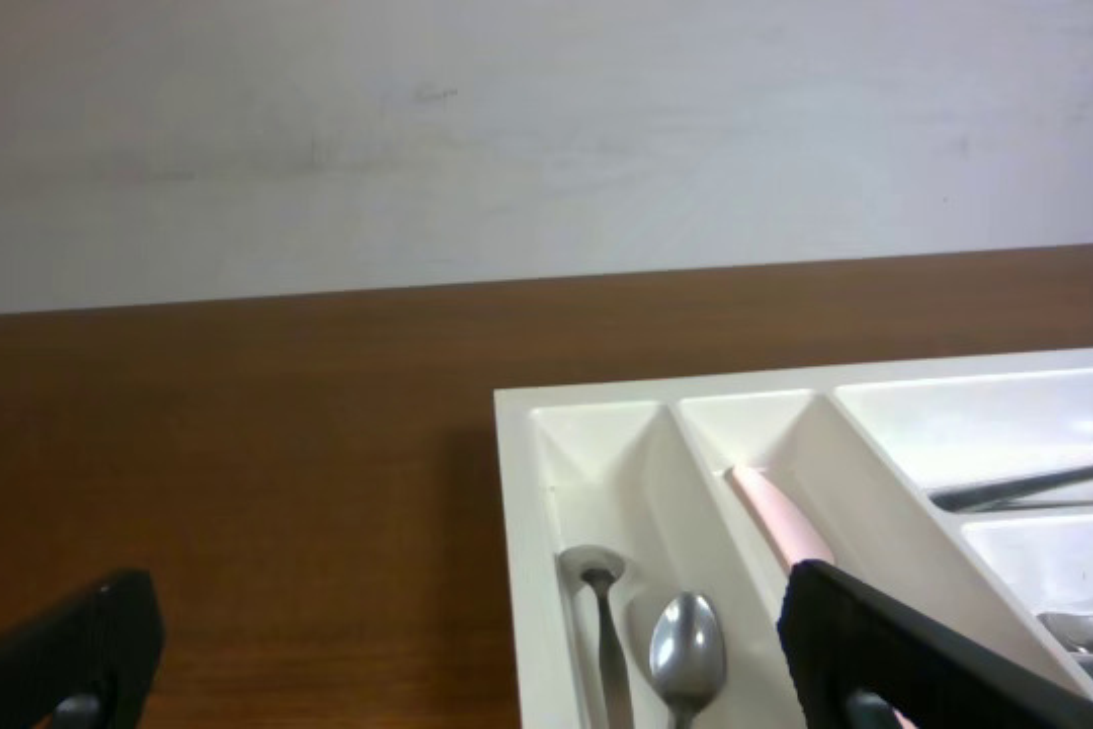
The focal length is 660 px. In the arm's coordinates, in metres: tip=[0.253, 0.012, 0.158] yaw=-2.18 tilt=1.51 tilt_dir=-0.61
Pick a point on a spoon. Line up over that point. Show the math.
Spoon: at (687, 646)
Where the gripper would land: below the picture
Error right in the picture ≈ 0.072 m
Error up in the picture ≈ 0.101 m
Picture right, in the arm's axes = (cos(yaw), sin(yaw)) = (cos(-2.18), sin(-2.18)) = (-0.572, -0.820)
Picture up, in the arm's axes = (-sin(yaw), cos(yaw)) = (0.820, -0.572)
Move = error right × picture right + error up × picture up = 0.072 × (-0.572, -0.820) + 0.101 × (0.820, -0.572) = (0.042, -0.117) m
New position = tip + move = (0.253, 0.012) + (0.042, -0.117) = (0.295, -0.105) m
Distance to move = √(0.042² + (-0.117)²) = 0.124 m
Lined up already (within 0.02 m)? 0.124 ≥ 0.02, so no
